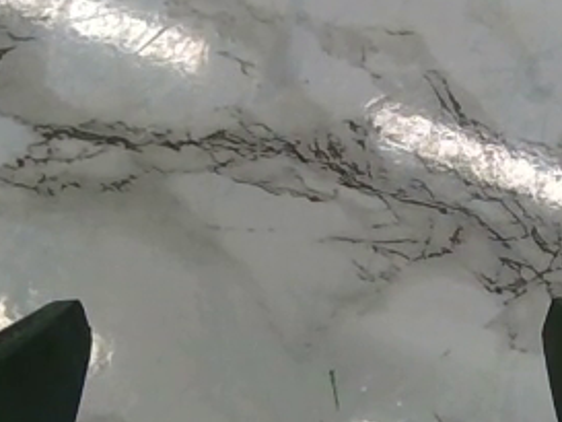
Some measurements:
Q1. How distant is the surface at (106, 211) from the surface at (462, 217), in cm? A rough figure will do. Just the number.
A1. 11

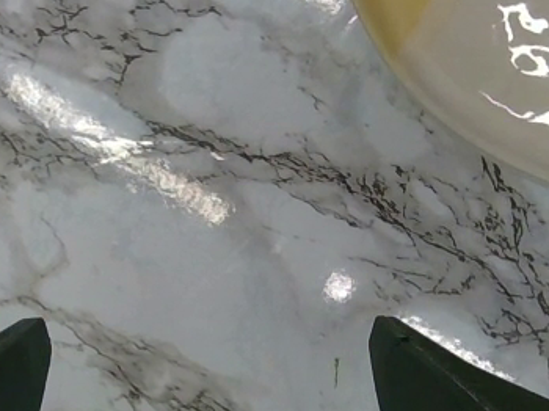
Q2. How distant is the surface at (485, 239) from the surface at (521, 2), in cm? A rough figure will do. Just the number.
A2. 8

